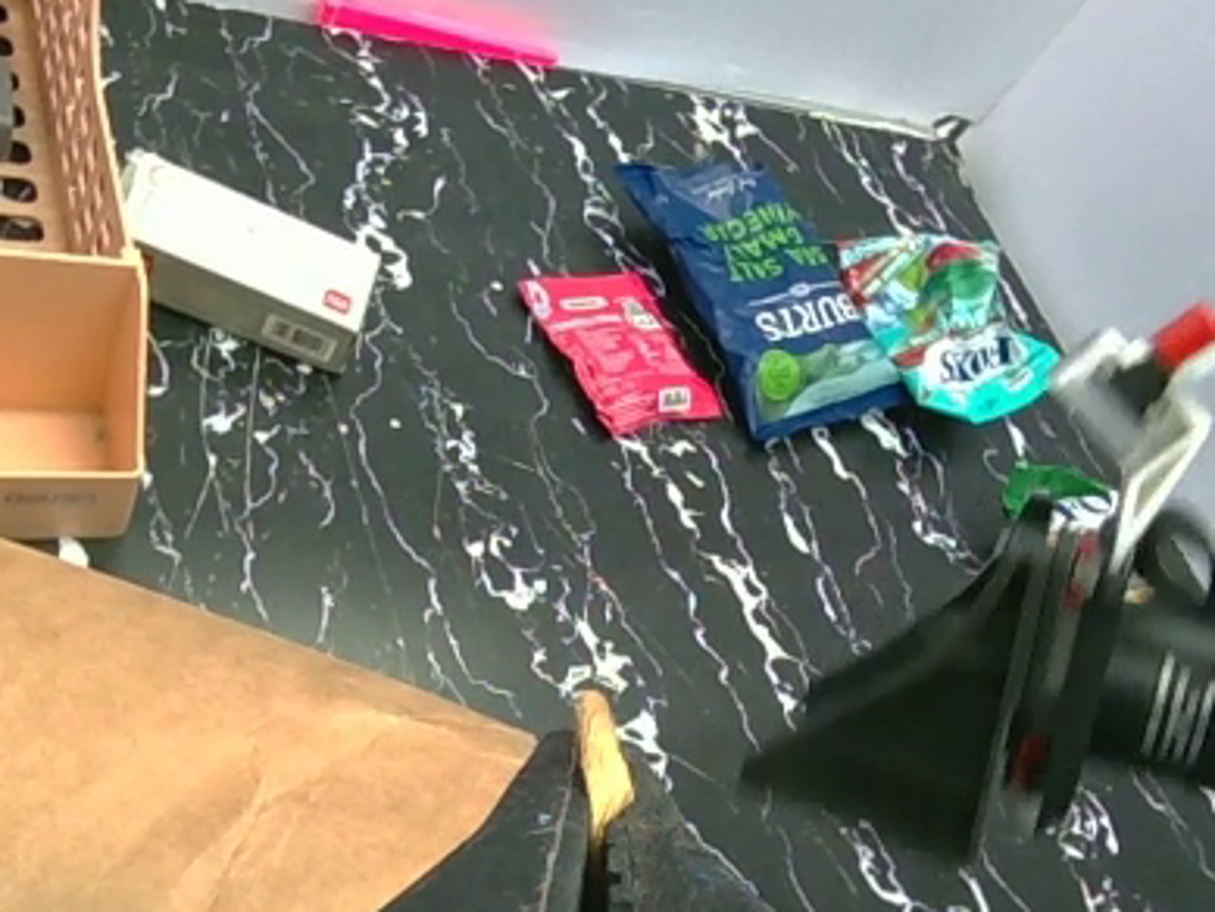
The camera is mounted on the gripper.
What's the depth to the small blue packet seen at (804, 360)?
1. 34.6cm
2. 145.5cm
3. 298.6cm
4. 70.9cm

4. 70.9cm

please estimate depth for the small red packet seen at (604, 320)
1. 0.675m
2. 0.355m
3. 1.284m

1. 0.675m

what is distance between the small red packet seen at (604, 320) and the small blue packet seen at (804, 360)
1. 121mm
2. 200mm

1. 121mm

